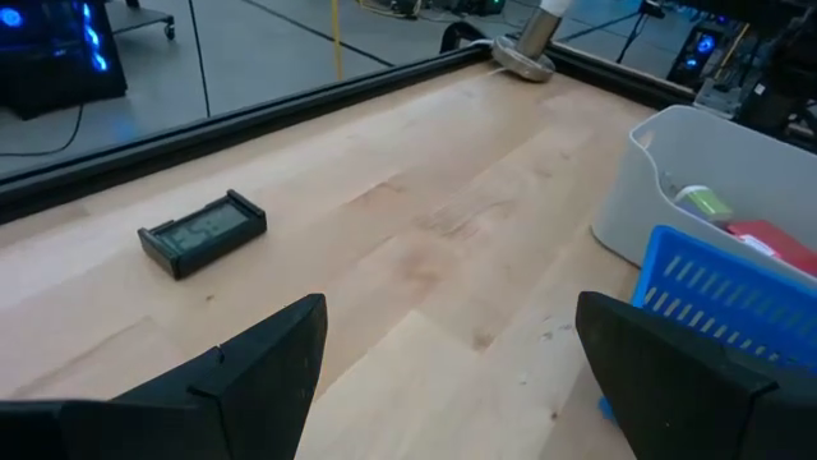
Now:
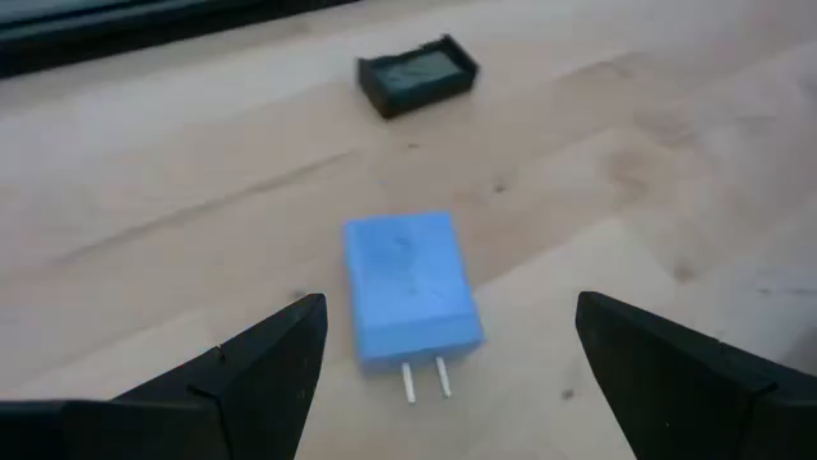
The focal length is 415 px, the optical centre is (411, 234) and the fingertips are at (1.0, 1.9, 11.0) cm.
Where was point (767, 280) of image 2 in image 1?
[546, 326]
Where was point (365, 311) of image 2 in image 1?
out of view
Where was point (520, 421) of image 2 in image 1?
out of view
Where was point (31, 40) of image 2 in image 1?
out of view
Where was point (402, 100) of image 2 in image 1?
[191, 258]
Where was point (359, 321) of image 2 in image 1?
out of view
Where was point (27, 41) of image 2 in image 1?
out of view
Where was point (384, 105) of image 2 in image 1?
[173, 266]
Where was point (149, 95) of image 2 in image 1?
out of view
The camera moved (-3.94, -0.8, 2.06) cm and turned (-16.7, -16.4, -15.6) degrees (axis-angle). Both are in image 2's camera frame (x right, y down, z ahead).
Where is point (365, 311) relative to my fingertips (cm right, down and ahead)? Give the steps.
Same point in image 1: out of view, so can't triangulate
Depth by eye ~ 15.7 cm
Right of the camera = (x - centre x) * depth / focal length = (365 - 411) * 15.7 / 415 = -1.7 cm
Down from the camera = (y - centre y) * depth / focal length = (311 - 234) * 15.7 / 415 = 2.9 cm
Offset = (right, down, depth) - fingertips = (-1.7, 2.9, 15.7) - (1.0, 1.9, 11.0) = (-2.7, 1.0, 4.7) cm
Would closing now pinch that exact spot? no
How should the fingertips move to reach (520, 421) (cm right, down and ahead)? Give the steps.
Same point in image 1: out of view, so can't triangulate
Depth by eye ~ 16.3 cm
Right of the camera = (x - centre x) * depth / focal length = (520 - 411) * 16.3 / 415 = 4.3 cm
Down from the camera = (y - centre y) * depth / focal length = (421 - 234) * 16.3 / 415 = 7.3 cm
Offset = (right, down, depth) - fingertips = (4.3, 7.3, 16.3) - (1.0, 1.9, 11.0) = (3.3, 5.4, 5.3) cm
Would closing now pinch that exact spot? no
